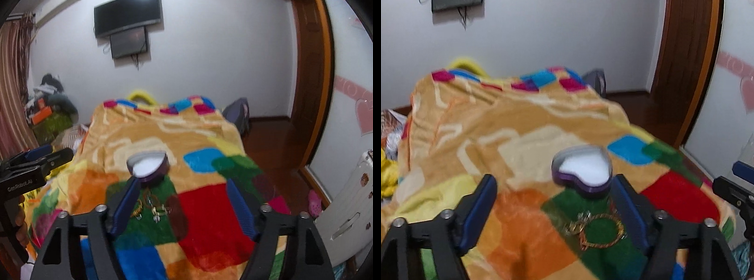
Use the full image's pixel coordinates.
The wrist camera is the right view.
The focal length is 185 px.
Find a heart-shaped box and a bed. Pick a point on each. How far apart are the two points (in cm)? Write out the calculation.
Heart-shaped box: pixel (582, 171), depth ≈ 30.2 cm
Bed: pixel (494, 122), depth ≈ 42.2 cm
Difference across the image ≈ 21.0 cm
Depth difference = 42.2 − 30.2 = 12.0 cm
Distance = √(difference across the image² + depth difference²) = √(21.0² + 12.0²) = 24.2 cm
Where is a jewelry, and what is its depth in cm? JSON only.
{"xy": [598, 228], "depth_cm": 22.7}
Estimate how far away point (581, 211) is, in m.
0.254
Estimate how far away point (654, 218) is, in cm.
6.8
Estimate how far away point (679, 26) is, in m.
1.418
